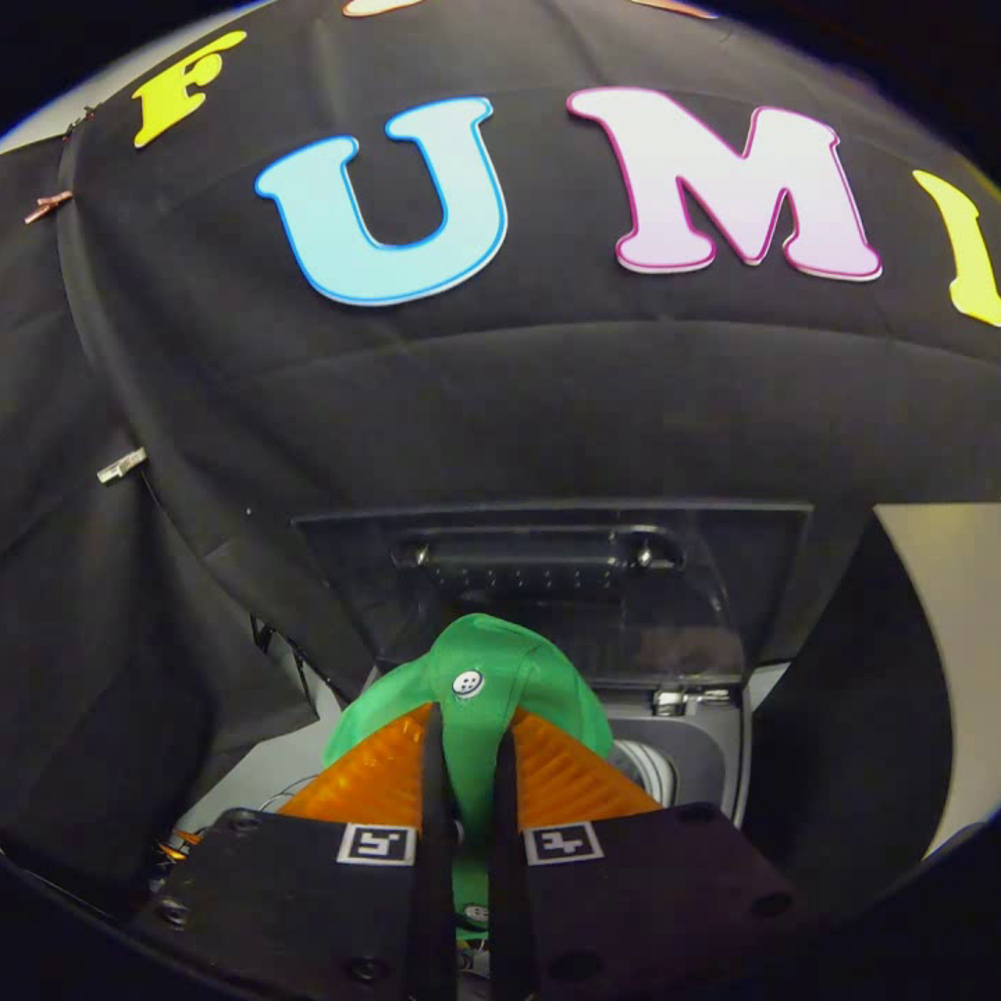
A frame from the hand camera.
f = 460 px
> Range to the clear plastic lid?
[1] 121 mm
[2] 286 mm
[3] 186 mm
[2] 286 mm
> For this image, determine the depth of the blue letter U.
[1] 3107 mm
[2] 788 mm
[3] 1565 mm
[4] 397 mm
[4] 397 mm
